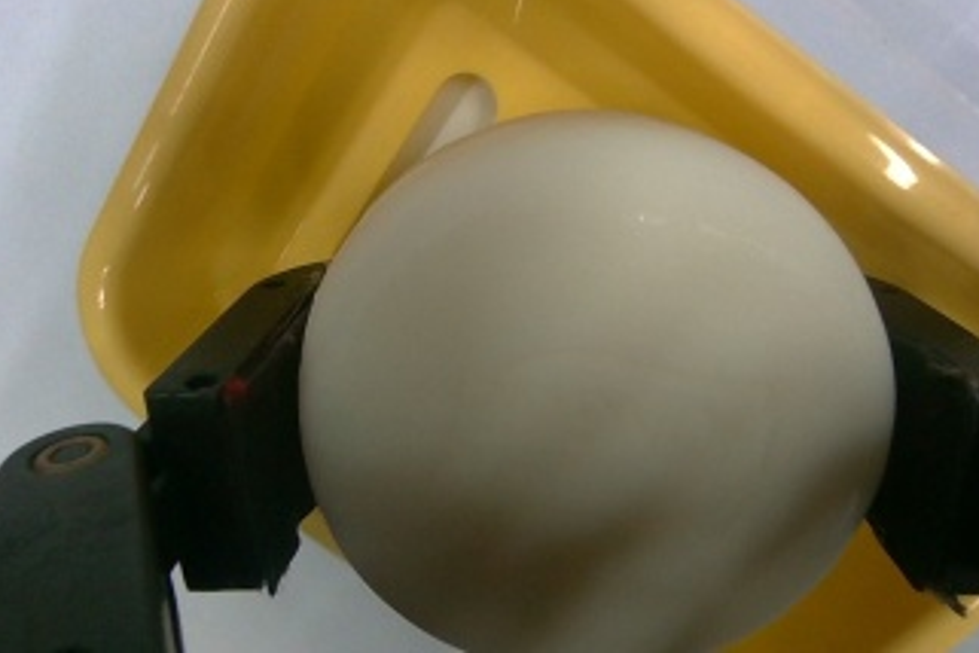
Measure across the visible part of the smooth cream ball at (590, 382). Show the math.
True span ≈ 6.9 cm
Endpoints: (303, 382), (892, 382)
Span in pixels = 892 − 303 = 589 px
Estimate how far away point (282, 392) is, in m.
0.08
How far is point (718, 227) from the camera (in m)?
0.07
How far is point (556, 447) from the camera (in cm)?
7.1
